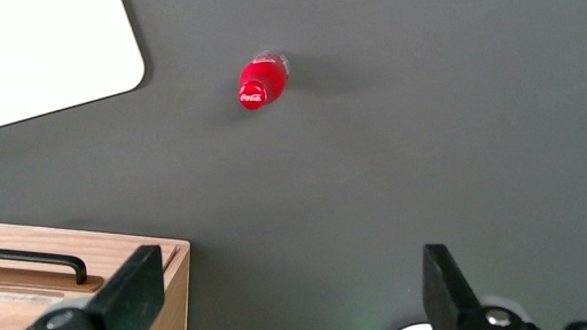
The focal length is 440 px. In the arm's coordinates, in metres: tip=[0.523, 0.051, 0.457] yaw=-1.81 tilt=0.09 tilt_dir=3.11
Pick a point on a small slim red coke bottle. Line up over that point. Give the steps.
Small slim red coke bottle: at (263, 78)
Going straight down, the gripper lands at: (304, 69)
Gap right in the picture ≈ -0.043 m
Gap up in the picture ≈ 0.008 m (measured parallel to the ground, though from here the point appears below the landing spot)
Picture right, in the arm's axes = (cos(yaw), sin(yaw)) = (cos(-1.81), sin(-1.81)) = (-0.237, -0.972)
Picture up, in the arm's axes = (-sin(yaw), cos(yaw)) = (0.972, -0.237)
Move = gap right × picture right + gap up × picture up = -0.043 × (-0.237, -0.972) + 0.008 × (0.972, -0.237) = (0.018, 0.040) m
Goal = tip + move = (0.523, 0.051) + (0.018, 0.040) = (0.541, 0.091) m
Length of the move = √(0.018² + 0.040²) = 0.044 m
Lined up to begin with (within 0.02 m)? 0.044 ≥ 0.02, so no
